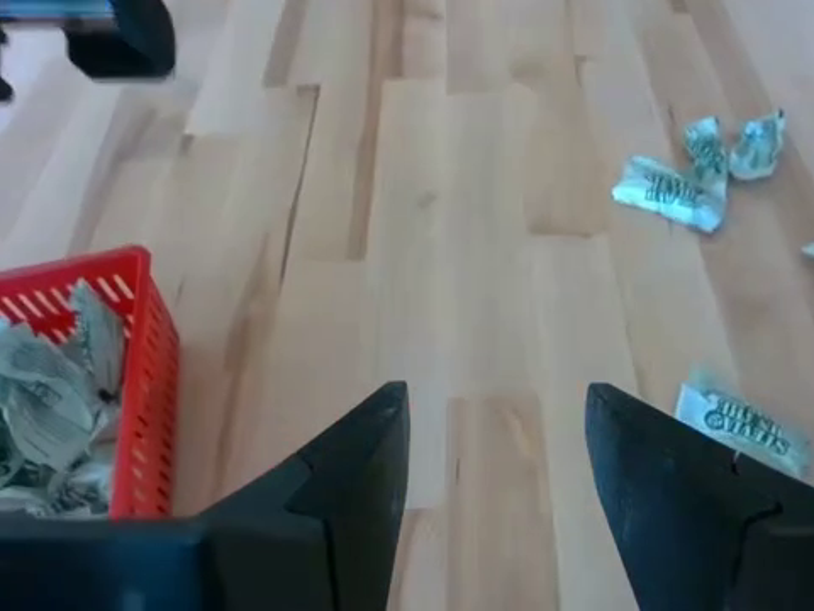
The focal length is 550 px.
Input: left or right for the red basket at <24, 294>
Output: left
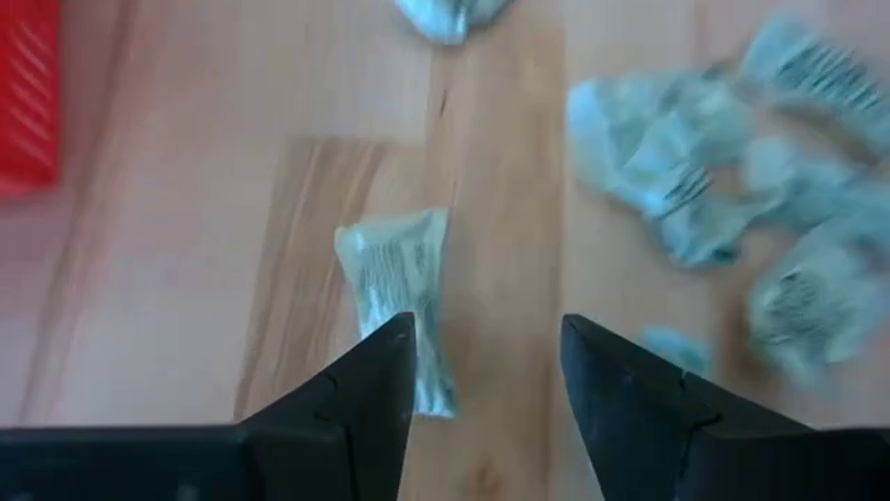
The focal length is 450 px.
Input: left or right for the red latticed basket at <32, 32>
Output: left
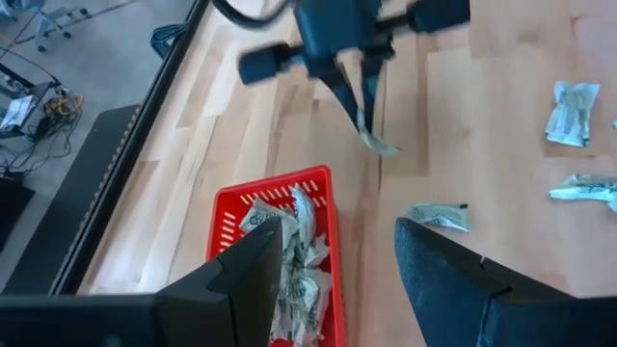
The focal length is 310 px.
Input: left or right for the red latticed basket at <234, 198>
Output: left
